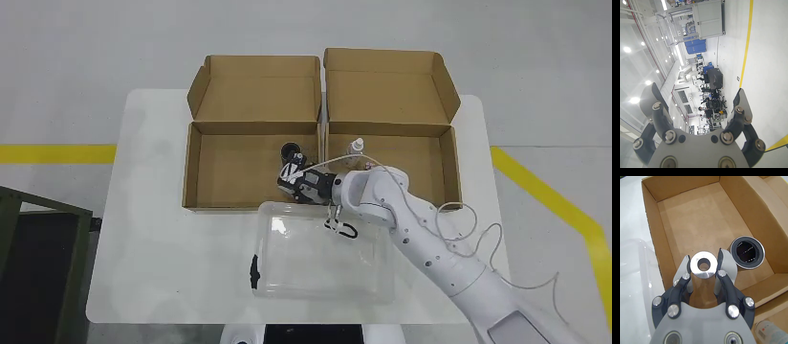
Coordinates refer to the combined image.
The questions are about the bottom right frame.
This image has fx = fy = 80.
**Between the bottle near (x=771, y=333) and the surface at (x=646, y=186), how much farther out is the latter? [centimeters]**
The range offset of the surface at (x=646, y=186) beyond the bottle near (x=771, y=333) is 5.7 cm.

**From where this photo was taken, how far away is the black linear bearing near (x=747, y=252)? [centimeters]**
The z-distance from the camera to the black linear bearing near (x=747, y=252) is 12.7 cm.

**So how far is the black linear bearing near (x=747, y=252) from the surface at (x=646, y=186)? [centimeters]**
Measured in 3D, the distance from the black linear bearing near (x=747, y=252) to the surface at (x=646, y=186) is 27.6 cm.

**Please tell me the depth of the surface at (x=641, y=254) as seen from the camera. [centimeters]**
The distance from the camera to the surface at (x=641, y=254) is 20.1 cm.

**Which is at a greater distance from the camera, the surface at (x=625, y=295) or the surface at (x=632, y=191)?**
Depth comparison of the surface at (x=625, y=295) and the surface at (x=632, y=191): the farther is the surface at (x=632, y=191).

**Distance, the surface at (x=625, y=295) to the bottle near (x=771, y=333)? [centimeters]**
A string stretched from the surface at (x=625, y=295) to the bottle near (x=771, y=333) would measure 30.8 cm.

